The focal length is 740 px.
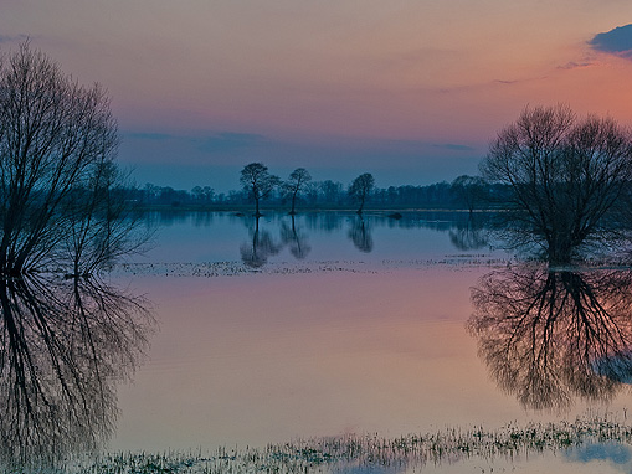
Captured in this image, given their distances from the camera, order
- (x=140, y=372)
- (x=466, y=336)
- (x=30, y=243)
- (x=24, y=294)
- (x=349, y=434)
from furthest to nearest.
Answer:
(x=30, y=243) → (x=24, y=294) → (x=466, y=336) → (x=140, y=372) → (x=349, y=434)

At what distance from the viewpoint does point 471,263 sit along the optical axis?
44808 millimetres

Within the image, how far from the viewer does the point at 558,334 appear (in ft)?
71.8

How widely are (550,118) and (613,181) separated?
18.2 ft

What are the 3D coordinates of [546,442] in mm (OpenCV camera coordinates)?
(3618, 3215, 11745)

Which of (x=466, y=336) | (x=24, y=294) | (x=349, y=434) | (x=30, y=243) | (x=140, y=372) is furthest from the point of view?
(x=30, y=243)

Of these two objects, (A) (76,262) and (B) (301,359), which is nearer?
(B) (301,359)

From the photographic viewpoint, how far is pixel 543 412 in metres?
13.7

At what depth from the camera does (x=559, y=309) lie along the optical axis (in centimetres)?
2649

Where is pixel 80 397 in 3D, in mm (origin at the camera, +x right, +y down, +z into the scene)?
(-4657, 3171, 14833)

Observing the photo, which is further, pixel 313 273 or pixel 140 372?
pixel 313 273

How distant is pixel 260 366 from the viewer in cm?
1754

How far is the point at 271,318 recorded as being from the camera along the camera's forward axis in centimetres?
2454

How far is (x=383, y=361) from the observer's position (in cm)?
1803

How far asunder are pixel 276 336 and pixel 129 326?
16.0ft

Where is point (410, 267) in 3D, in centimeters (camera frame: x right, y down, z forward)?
(535, 172, 4218)

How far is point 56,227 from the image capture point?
3777 cm

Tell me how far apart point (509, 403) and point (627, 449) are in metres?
3.19

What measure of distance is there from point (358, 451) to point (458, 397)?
4068mm

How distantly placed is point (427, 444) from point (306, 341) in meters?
9.19

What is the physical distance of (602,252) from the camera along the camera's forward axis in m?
51.9

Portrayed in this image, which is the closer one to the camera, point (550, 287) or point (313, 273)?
point (550, 287)

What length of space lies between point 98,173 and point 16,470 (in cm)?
3044
